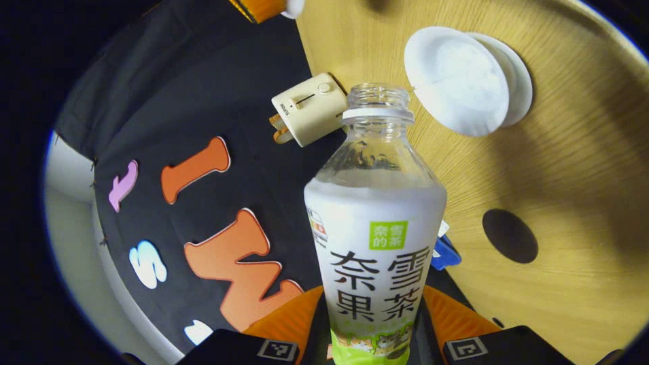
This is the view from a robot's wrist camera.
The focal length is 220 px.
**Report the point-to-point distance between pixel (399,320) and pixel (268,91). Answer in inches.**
23.8

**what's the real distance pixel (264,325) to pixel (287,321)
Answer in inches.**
0.5

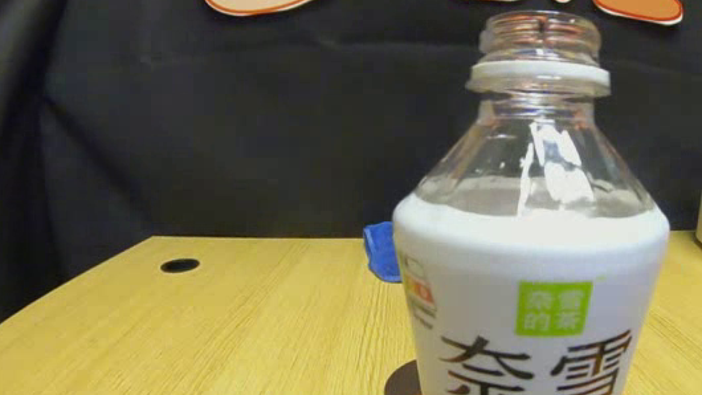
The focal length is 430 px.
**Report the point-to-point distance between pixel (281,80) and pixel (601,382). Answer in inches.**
21.7

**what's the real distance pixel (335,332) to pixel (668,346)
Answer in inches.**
10.4

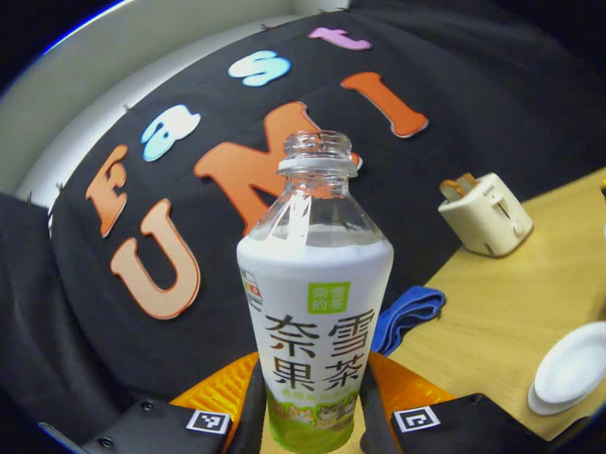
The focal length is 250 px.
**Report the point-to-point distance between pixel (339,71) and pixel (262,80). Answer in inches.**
9.1

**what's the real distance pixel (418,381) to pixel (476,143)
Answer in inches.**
31.4

